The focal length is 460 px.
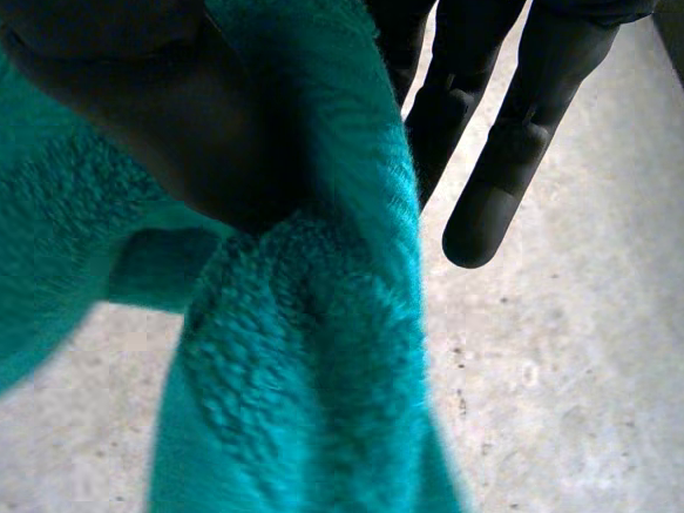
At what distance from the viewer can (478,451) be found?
683 mm

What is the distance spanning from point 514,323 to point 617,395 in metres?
0.250

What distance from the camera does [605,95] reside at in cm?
92.9

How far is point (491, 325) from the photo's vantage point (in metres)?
0.731

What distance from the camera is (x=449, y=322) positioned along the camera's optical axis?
70.2 centimetres

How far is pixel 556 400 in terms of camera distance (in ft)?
2.473

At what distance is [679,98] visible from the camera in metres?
1.021

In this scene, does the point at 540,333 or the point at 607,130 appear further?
the point at 607,130

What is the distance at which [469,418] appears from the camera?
68.6 centimetres

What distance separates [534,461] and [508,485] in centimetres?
5.9

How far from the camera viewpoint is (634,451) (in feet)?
2.634

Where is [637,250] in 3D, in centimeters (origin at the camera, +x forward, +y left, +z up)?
(88.9, -56.4, 1.1)

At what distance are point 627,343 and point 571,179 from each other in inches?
12.30

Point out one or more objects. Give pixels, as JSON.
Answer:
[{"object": "towel", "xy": [300, 386]}]

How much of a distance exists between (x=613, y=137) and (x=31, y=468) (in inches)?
41.85

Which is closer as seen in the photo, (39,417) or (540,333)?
(39,417)

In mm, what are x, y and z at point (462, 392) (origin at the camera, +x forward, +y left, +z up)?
(689, -179, -202)

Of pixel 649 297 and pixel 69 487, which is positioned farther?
pixel 649 297
